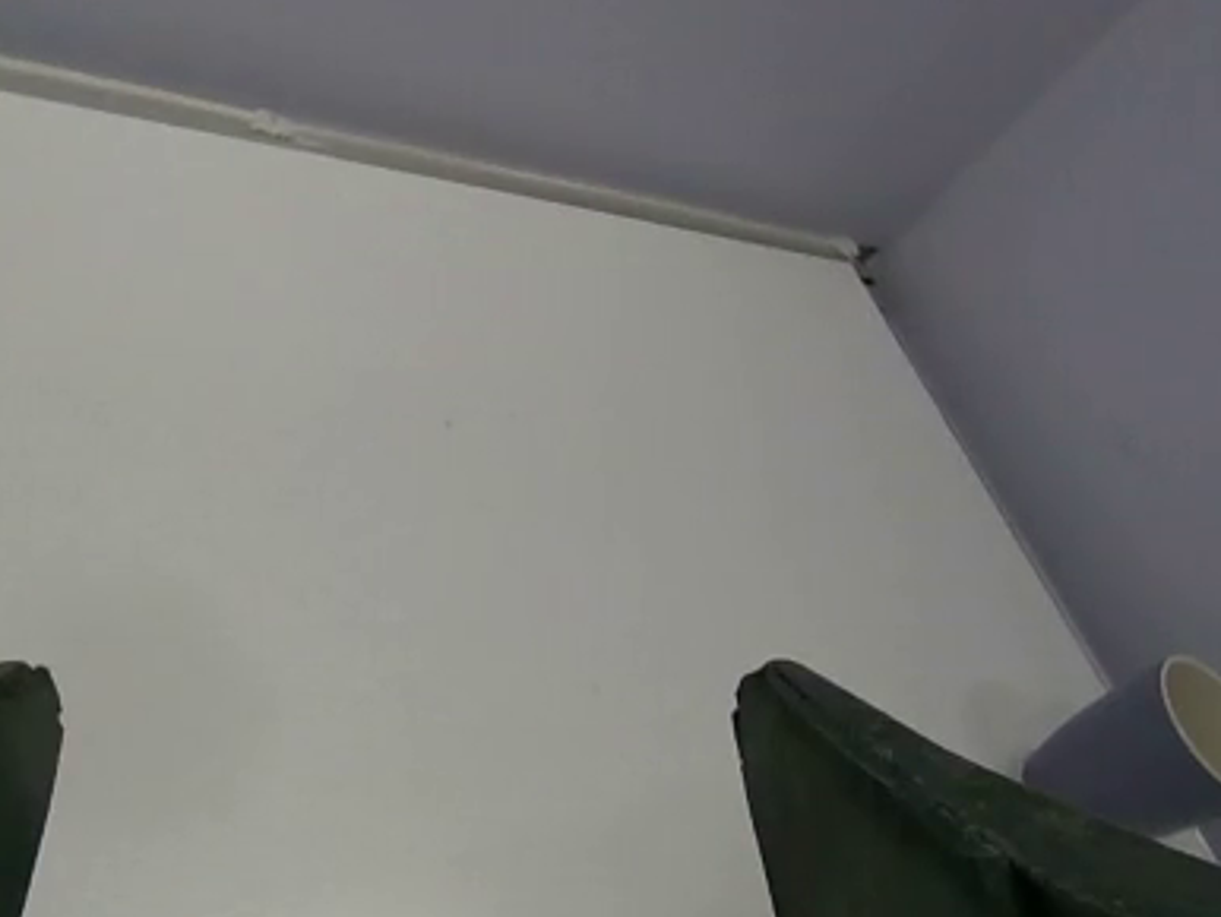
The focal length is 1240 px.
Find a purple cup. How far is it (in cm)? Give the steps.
Location: (1165, 757)
Edges: (1107, 692), (1185, 826)
Span in pixels = √((1185 − 1107)² + (826 − 692)²) = 155 px
Physical span ≈ 7.7 cm
Depth = focal length × physical span / span in pixels = 1240 × 7.7 / 155 = 61.6 cm
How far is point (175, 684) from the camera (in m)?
0.464
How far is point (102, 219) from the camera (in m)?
0.593
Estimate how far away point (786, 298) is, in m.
0.882
